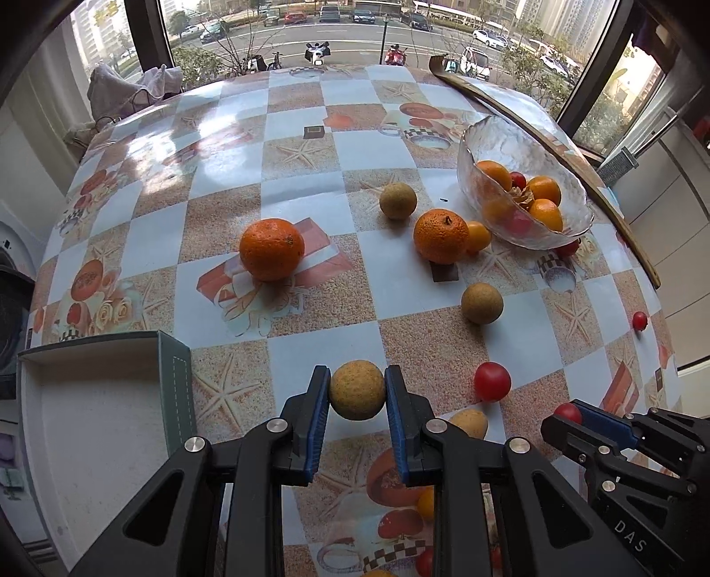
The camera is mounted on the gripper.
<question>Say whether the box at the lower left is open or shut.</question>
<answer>The box is open at the top.</answer>
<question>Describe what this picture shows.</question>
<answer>Black gripper jaws are around a round tan fruit above a table with a checked, starfish-patterned cover, with other fruit scattered about and a street visible through the window.</answer>
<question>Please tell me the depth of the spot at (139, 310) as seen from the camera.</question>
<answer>Approximately 15.1 centimeters.</answer>
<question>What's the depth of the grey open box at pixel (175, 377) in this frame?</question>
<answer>Approximately 12.0 centimeters.</answer>
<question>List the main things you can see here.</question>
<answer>Fruit, bowl, open box, stick, tablecloth, gripper arms, parked vehicles</answer>
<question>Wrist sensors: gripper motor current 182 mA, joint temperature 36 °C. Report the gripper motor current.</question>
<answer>182 mA</answer>
